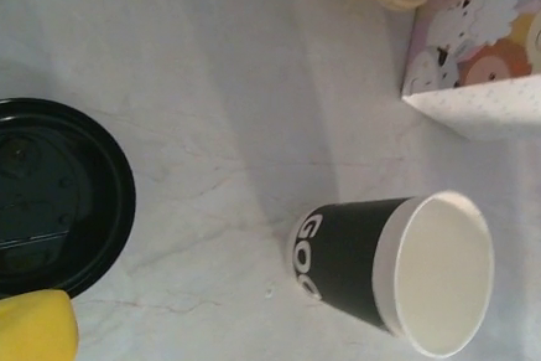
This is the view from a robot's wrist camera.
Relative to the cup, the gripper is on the left.
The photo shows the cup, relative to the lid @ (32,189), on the right.
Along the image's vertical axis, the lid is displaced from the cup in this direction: up.
